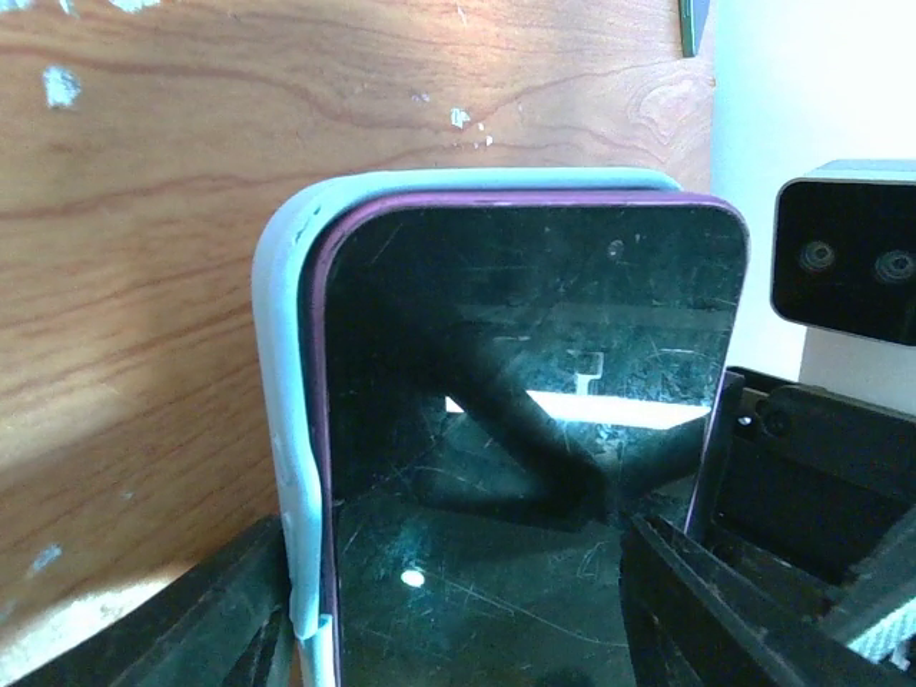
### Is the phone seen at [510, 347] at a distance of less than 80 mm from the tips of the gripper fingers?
yes

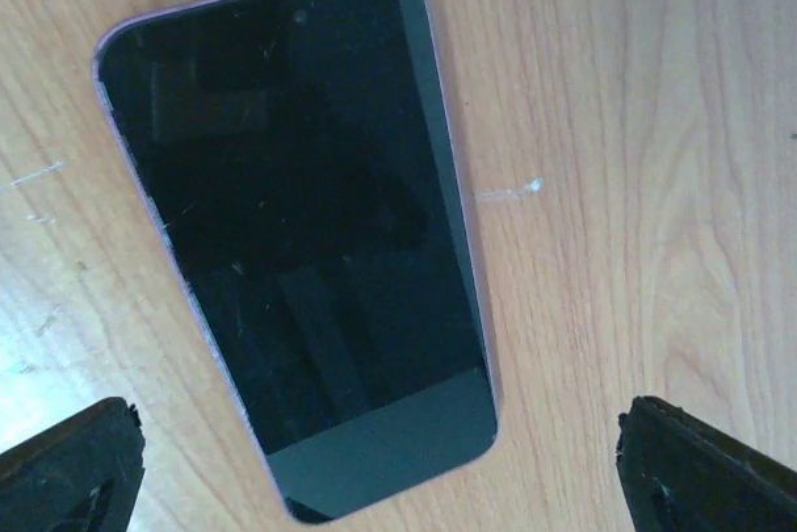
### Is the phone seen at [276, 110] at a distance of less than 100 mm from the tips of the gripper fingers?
yes

